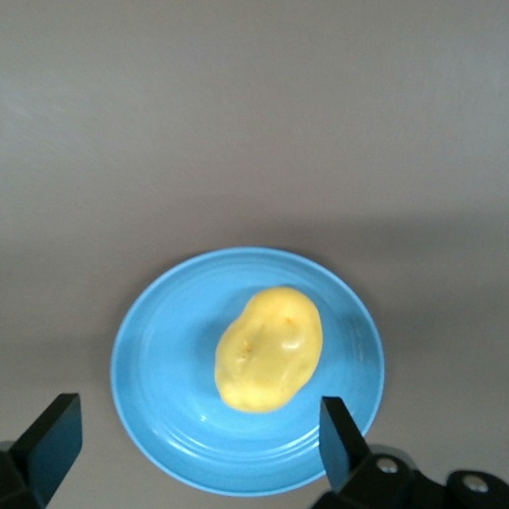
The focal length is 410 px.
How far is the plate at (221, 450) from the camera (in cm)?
31.5
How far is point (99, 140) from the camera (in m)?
0.285
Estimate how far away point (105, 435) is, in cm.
33.6
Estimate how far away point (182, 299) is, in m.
0.301
